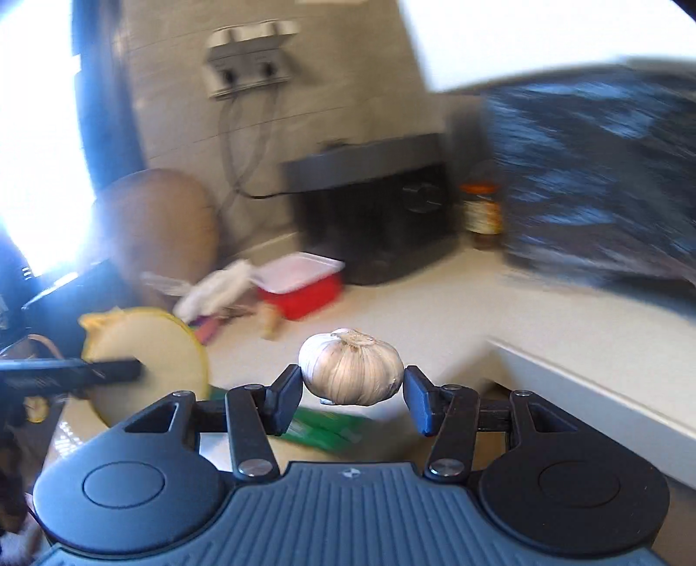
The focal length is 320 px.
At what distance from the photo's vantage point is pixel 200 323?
46.7cm

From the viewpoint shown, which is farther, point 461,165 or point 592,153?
point 461,165

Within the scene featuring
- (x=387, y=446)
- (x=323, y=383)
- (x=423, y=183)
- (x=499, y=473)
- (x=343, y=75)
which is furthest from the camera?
(x=343, y=75)

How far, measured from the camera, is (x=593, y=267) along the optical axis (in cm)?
32.1

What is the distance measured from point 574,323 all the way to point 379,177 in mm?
319

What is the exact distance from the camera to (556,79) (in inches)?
9.71

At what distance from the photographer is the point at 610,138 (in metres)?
0.230

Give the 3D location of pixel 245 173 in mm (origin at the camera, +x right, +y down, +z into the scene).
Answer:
(-250, -278, 683)

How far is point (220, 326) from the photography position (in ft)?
1.659

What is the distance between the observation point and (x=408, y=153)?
1.440 ft

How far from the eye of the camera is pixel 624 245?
273 millimetres

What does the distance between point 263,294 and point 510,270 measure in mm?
381

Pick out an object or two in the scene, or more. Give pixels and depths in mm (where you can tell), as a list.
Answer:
- green packet (326, 429)
- black trash bag (600, 183): 268 mm
- garlic bulb (350, 368): 119 mm

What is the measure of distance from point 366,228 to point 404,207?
2.57 inches

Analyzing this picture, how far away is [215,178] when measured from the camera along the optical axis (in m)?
0.651

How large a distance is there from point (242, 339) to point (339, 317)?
152 millimetres

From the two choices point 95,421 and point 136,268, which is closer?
point 95,421

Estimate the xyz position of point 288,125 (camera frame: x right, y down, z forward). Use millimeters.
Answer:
(-159, -407, 700)
